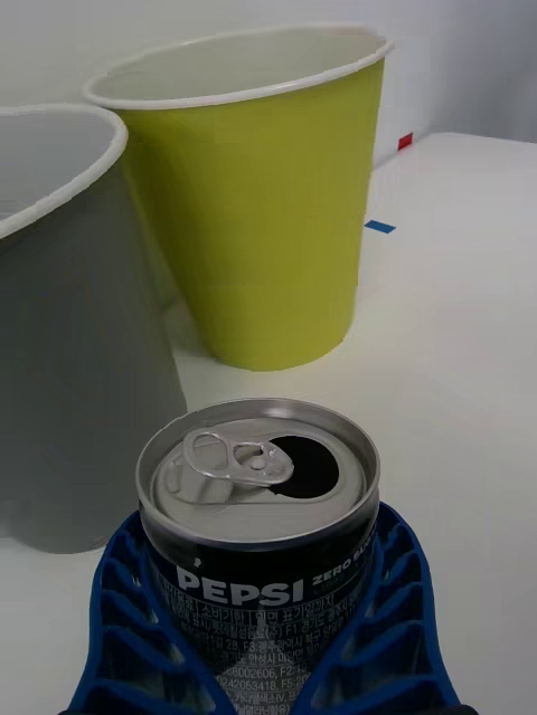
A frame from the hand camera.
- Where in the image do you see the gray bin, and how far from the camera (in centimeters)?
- [67, 336], 19.0 cm
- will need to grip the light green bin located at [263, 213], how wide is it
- Approximately 17.6 cm.
